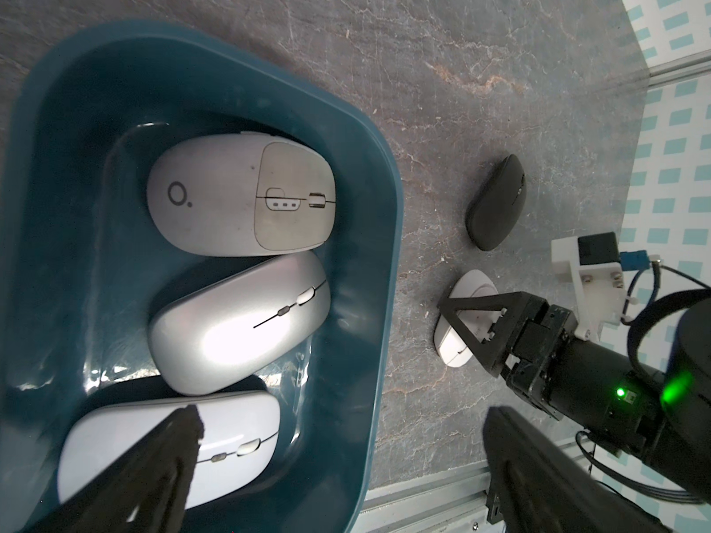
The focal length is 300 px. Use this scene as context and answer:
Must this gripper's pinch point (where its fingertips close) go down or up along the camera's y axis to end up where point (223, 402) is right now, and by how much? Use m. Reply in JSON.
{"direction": "down", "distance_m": 0.025}

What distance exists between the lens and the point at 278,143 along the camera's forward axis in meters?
0.16

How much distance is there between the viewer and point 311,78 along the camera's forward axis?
0.671 feet

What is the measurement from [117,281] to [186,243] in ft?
0.13

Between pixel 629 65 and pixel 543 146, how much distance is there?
0.36 m

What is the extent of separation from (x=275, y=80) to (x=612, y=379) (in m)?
0.27

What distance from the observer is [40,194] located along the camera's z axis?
0.09 meters

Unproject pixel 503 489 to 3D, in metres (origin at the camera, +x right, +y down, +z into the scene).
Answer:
(0.042, 0.060, 0.090)

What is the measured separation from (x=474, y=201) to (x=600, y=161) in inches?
14.47

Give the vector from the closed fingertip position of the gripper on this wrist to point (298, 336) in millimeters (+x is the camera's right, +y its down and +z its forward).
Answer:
(-31, -6, 94)

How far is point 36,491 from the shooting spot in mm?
125

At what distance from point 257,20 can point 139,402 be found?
219mm

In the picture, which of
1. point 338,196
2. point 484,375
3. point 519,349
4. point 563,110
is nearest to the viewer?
point 338,196

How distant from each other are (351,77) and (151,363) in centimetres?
22.6

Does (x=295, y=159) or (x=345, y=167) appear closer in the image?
(x=295, y=159)

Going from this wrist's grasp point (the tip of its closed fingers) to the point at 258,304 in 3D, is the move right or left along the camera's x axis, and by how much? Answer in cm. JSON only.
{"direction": "left", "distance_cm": 5.0}

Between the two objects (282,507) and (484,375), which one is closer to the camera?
(282,507)

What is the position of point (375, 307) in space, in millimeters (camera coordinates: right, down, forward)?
(12, 24, 187)

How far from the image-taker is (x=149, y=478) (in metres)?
0.07

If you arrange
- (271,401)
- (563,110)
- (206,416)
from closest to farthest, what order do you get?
1. (206,416)
2. (271,401)
3. (563,110)

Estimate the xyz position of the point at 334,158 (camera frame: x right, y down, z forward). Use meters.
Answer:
(-0.014, -0.066, 0.192)

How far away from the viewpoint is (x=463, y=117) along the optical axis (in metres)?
0.31

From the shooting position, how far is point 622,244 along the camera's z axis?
69.7cm

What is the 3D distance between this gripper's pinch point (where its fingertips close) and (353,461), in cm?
11.4

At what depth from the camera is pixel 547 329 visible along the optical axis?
234mm

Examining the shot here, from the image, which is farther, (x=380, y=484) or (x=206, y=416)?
(x=380, y=484)

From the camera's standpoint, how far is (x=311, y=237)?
7.24 inches
